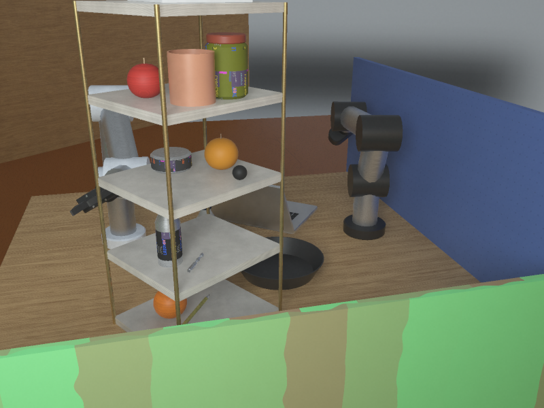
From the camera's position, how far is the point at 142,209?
1.789 m

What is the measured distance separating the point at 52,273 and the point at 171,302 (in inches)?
17.34

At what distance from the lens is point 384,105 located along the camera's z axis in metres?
1.803

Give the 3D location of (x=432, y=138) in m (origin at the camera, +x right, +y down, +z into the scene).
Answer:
(0.468, -0.191, 1.526)

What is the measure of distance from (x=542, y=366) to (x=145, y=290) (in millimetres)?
905

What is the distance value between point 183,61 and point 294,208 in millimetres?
971

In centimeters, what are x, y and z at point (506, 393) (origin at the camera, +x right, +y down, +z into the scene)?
(47.1, 38.0, 105.3)

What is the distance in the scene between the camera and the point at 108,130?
1362mm

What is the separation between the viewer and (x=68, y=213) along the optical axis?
175.1cm

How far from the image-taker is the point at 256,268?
1.411 metres

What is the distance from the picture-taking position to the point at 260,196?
60.27 inches

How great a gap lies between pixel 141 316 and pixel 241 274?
308mm

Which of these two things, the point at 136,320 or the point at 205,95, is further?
the point at 136,320

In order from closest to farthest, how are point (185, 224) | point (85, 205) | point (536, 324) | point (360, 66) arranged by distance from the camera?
point (536, 324) < point (85, 205) < point (185, 224) < point (360, 66)

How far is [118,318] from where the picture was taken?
3.842 feet

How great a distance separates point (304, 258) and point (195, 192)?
56.3cm

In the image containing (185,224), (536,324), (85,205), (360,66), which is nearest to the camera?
(536,324)

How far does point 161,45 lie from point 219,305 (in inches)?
25.33

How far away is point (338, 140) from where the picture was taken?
1.891m

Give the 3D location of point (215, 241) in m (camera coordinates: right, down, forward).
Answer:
(-0.126, 0.083, 1.160)

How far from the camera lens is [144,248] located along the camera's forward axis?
3.698ft

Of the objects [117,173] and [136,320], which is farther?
[136,320]

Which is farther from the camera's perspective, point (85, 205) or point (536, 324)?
point (85, 205)
